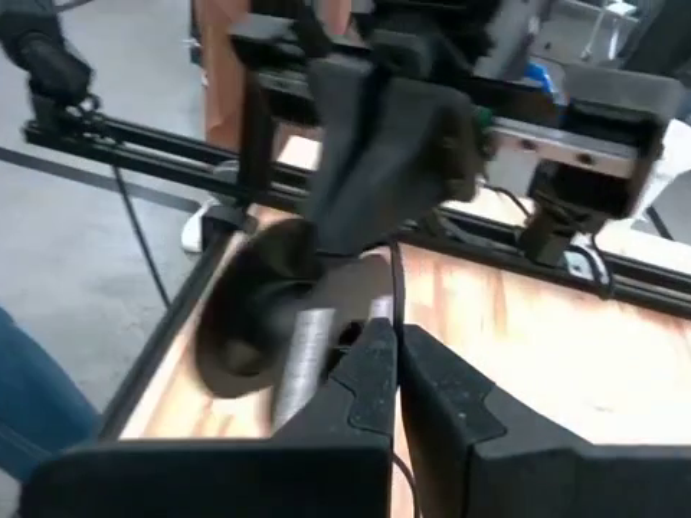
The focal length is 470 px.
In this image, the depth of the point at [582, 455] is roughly four centimetres.
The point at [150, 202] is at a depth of one hundred sixty-six centimetres.
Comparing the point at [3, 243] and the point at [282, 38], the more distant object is the point at [3, 243].
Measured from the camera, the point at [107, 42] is two hundred forty-eight centimetres away.
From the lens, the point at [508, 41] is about eighteen centimetres away.
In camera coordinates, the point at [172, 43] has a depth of two hundred sixty-three centimetres.
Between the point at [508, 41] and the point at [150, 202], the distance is one hundred sixty-seven centimetres.
